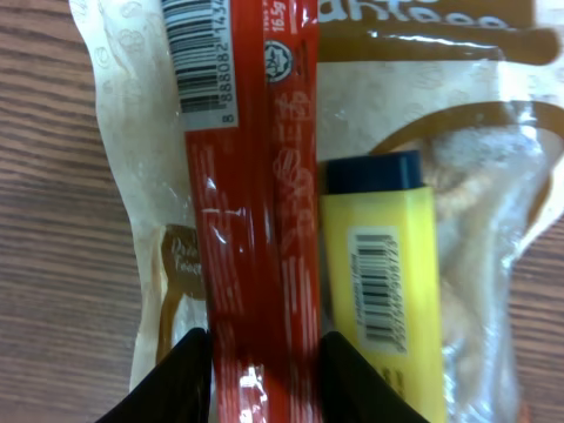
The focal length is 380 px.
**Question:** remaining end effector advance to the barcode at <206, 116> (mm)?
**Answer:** 10 mm

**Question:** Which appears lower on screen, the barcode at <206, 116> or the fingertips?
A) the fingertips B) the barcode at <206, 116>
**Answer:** A

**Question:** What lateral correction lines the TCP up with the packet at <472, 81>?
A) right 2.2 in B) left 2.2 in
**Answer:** A

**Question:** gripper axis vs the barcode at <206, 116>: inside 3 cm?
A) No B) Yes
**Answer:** A

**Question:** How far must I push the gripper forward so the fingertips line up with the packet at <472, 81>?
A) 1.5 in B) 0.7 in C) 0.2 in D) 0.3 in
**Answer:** A

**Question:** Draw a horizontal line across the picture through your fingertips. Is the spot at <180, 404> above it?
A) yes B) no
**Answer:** B

